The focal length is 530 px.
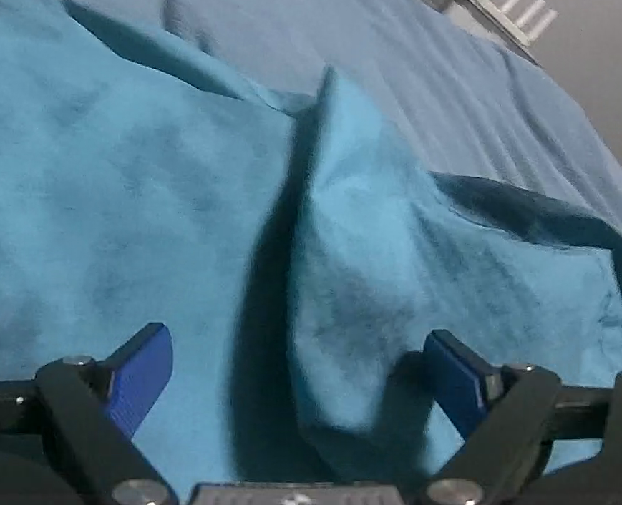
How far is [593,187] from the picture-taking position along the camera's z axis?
0.75 m

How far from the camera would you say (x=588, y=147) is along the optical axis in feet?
2.71

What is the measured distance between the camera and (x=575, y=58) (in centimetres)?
186.6

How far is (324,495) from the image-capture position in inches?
2.56

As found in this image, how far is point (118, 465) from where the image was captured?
0.228 feet

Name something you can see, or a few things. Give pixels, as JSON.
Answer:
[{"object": "cloth", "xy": [341, 234]}, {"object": "teal garment", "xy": [11, 191]}]

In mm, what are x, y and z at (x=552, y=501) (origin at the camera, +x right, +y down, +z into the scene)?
(32, 33, 59)

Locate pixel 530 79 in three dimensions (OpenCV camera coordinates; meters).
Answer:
(0.410, -0.314, 0.892)

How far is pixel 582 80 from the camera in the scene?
6.332 feet

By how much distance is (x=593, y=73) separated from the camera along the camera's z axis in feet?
6.25

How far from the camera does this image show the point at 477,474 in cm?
7.0
